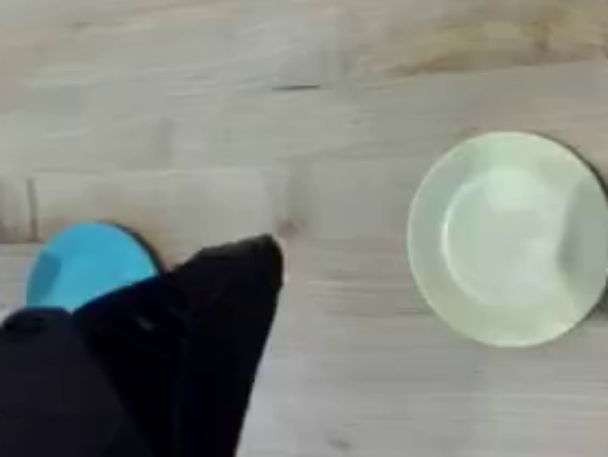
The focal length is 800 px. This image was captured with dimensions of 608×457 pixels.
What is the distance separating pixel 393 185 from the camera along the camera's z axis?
1.501 feet

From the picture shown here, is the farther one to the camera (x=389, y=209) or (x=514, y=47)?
(x=389, y=209)

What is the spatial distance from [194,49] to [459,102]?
0.182 meters

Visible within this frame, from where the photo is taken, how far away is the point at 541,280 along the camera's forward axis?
0.410 meters

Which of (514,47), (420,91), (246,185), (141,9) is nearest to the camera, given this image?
(514,47)

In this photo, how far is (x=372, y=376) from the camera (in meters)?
0.469

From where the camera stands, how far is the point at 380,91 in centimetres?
46.0

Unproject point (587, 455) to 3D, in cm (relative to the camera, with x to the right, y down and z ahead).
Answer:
(14.7, 12.0, 40.6)

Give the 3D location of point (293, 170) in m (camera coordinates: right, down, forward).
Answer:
(-0.005, -0.035, 0.491)

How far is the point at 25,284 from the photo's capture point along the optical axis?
23.73 inches

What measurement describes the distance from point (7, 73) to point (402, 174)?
31.0 cm

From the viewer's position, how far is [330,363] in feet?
1.584

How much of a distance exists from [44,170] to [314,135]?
210 millimetres

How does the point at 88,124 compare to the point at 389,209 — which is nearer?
the point at 389,209

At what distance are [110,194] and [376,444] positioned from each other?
241mm

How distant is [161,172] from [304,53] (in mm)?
126

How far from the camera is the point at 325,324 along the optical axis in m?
0.483

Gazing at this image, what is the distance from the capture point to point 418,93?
1.468 feet

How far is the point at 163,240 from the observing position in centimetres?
54.1

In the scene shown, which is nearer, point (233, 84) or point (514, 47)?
point (514, 47)

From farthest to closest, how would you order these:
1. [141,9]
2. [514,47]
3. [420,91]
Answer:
1. [141,9]
2. [420,91]
3. [514,47]

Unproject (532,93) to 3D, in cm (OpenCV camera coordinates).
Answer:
(12.1, -7.2, 41.4)

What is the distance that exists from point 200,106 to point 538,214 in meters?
0.229
